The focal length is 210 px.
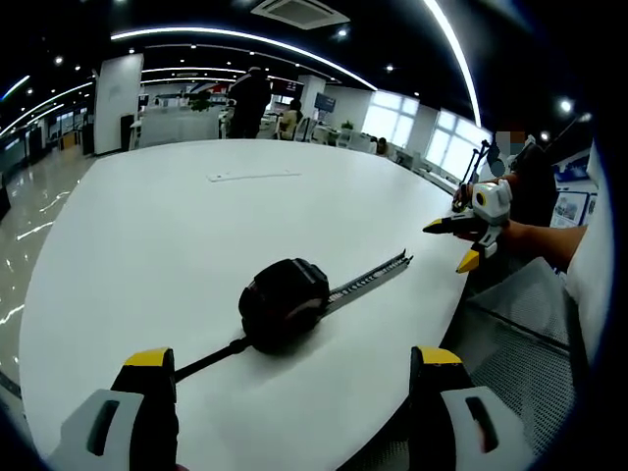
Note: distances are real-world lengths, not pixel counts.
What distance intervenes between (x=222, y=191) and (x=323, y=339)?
1.230 ft

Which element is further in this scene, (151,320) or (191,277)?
(191,277)

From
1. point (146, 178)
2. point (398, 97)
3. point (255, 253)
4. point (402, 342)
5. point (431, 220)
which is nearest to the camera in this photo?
point (402, 342)

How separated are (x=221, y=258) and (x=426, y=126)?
6.254 metres

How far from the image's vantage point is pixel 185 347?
0.167 metres

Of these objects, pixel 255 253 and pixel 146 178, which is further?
pixel 146 178

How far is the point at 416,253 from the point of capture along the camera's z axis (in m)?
0.398

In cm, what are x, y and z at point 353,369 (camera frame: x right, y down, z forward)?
(5.4, 12.8, 18.8)

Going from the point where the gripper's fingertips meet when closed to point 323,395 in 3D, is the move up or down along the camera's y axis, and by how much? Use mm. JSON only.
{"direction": "down", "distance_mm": 82}

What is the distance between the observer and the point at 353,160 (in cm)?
100.5

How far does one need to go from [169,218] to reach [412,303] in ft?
1.433

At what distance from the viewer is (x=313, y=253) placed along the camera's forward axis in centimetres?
32.6

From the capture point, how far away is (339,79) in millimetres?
5235

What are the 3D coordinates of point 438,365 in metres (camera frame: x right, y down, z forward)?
(0.066, 0.057, 0.073)

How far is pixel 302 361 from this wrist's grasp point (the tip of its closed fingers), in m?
0.091

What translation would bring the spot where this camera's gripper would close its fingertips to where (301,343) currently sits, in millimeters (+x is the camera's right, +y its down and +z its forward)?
(-5, 43, 88)

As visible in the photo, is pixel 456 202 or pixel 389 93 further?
pixel 389 93

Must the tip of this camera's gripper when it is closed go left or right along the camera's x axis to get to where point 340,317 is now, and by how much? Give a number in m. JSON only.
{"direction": "right", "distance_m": 0.042}

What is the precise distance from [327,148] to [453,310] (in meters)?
1.104

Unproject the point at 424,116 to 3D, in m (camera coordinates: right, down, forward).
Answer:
(3.369, -3.665, 4.149)

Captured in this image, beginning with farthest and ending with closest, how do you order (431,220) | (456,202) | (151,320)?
(456,202) → (431,220) → (151,320)

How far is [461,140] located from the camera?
355.2cm

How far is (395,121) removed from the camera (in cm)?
488.8

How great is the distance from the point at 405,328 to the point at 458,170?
561.9cm

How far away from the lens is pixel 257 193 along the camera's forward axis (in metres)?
0.453

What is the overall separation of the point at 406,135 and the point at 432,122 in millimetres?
929

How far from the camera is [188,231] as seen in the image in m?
0.305
